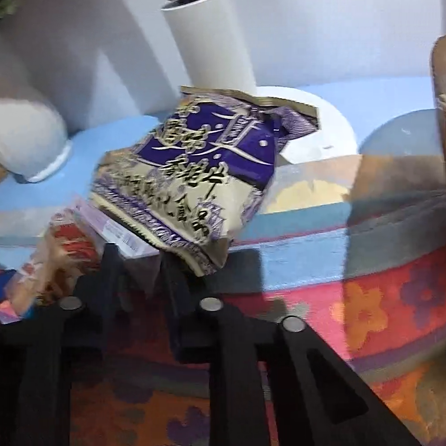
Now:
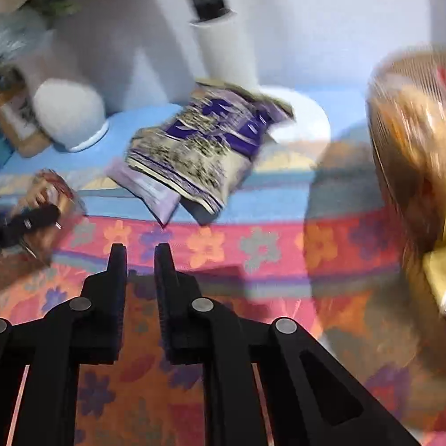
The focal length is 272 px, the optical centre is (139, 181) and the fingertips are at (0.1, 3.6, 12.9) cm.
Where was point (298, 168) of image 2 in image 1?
[327, 201]
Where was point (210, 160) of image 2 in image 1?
[198, 192]
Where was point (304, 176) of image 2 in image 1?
[336, 212]
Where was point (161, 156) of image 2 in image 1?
[131, 189]
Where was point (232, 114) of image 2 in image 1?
[232, 124]
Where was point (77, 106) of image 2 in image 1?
[28, 129]
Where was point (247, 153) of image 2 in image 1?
[256, 179]
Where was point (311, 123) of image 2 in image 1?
[332, 130]
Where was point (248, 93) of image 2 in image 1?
[248, 96]
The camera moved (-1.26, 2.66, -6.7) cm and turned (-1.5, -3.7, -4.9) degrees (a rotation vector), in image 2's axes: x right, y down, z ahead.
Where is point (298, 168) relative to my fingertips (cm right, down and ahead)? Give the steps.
In image 1: (327, 201)
Lens distortion: too large to triangulate
Estimated depth ≈ 18.3 cm
Right of the camera ≈ 12.2 cm
Down from the camera ≈ -1.0 cm
From the fingertips = (right, down, depth) - fingertips = (12.2, -1.0, 18.3) - (0.1, 3.6, 12.9) = (12.1, -4.6, 5.4) cm
If I closed now, would that point be between the fingertips? no
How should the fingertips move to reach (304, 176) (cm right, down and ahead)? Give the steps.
In image 1: (336, 212)
Lens distortion: too large to triangulate
Estimated depth ≈ 17.7 cm
Right of the camera ≈ 12.4 cm
Down from the camera ≈ -0.4 cm
From the fingertips = (right, down, depth) - fingertips = (12.4, -0.4, 17.7) - (0.1, 3.6, 12.9) = (12.3, -4.0, 4.8) cm
If I closed now, would that point be between the fingertips? no
